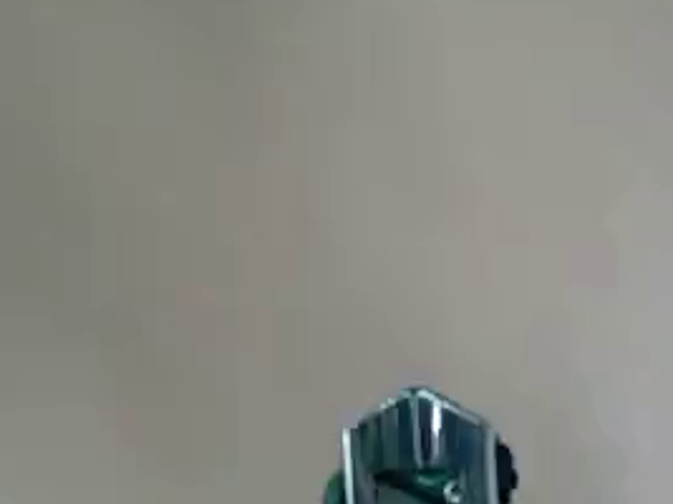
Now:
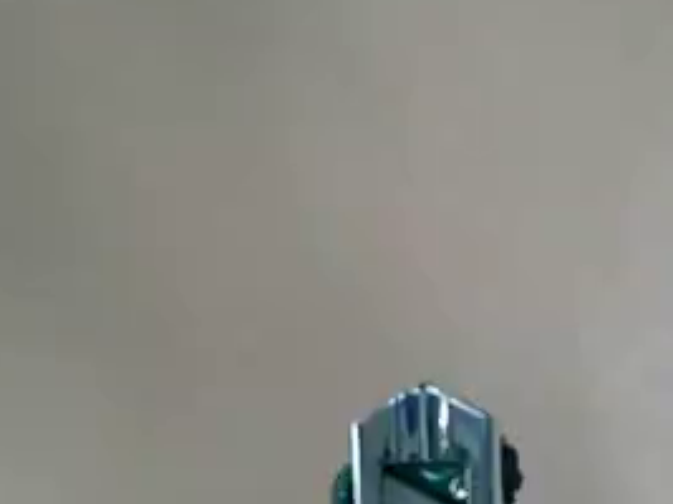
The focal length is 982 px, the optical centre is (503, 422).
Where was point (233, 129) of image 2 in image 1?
[218, 154]
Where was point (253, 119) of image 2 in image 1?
[239, 144]
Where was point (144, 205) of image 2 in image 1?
[129, 231]
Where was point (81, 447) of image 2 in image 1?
[67, 476]
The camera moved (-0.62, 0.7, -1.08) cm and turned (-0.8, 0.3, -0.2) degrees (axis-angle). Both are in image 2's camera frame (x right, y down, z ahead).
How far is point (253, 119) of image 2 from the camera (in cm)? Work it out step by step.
Same point in image 1: (239, 144)
Lens distortion: small
Corrected for the turn = (239, 144) rotated by (0.8, -0.3, 0.2) degrees = (233, 128)
Parallax in x = 233 - 253 = -20 px
Pixels from centre = 233 - 503 = -270 px
Depth = (focal length * move right - pixels from centre * move ahead) / parallax = (982 * (-0.62) - (-270) * (-1.08)) / (-20) = (-608.84 - 291.6) / (-20) = -900.44 / (-20) = 45.0 cm
